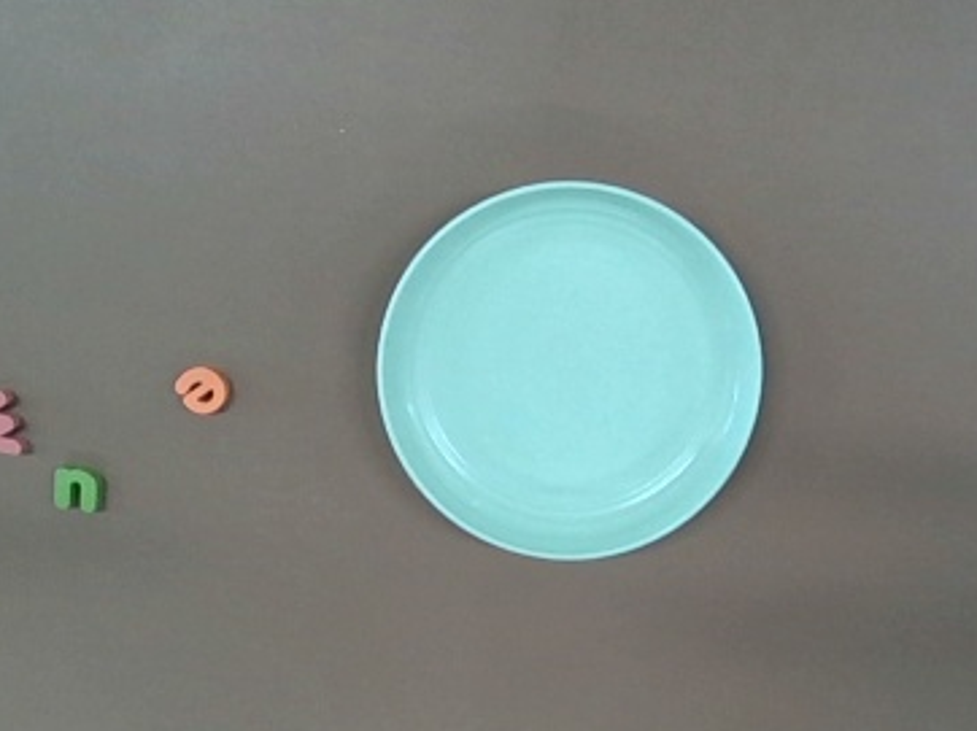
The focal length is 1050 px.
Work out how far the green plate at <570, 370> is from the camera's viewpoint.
560 mm
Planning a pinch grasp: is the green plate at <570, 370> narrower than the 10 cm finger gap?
no
